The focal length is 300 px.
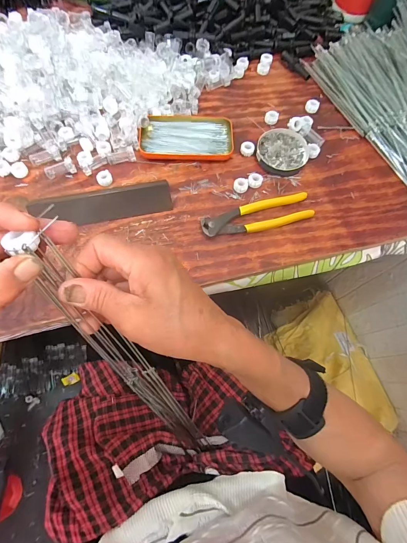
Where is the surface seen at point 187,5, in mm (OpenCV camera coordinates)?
(-27, -463, 518)

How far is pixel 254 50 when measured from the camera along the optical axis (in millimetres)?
546

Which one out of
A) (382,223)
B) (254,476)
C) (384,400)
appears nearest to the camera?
(254,476)

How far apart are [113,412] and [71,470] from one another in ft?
0.284

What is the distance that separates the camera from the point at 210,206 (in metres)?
0.442

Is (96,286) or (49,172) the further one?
(49,172)

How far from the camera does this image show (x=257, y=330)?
1093 mm

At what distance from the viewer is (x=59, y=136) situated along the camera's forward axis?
461 mm

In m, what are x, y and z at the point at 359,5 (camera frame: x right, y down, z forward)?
(0.310, -0.528, 0.591)

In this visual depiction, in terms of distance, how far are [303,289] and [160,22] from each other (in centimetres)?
95.6

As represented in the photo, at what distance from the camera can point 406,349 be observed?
85.9 centimetres

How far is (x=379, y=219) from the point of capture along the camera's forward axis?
45.2cm

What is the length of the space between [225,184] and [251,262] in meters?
0.133

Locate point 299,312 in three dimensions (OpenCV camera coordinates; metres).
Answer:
(0.360, 0.155, 1.112)

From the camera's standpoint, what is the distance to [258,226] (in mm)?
428

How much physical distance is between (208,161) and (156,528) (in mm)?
504

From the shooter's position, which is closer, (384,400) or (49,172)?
(49,172)

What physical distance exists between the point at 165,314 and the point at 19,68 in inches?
19.82

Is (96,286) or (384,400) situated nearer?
(96,286)

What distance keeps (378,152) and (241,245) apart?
29.7 cm

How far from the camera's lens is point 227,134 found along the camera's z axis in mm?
480

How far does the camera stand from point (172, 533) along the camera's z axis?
354 millimetres

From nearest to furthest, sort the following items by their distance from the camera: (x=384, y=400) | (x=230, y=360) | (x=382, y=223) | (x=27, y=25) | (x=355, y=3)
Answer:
(x=230, y=360) → (x=382, y=223) → (x=27, y=25) → (x=355, y=3) → (x=384, y=400)
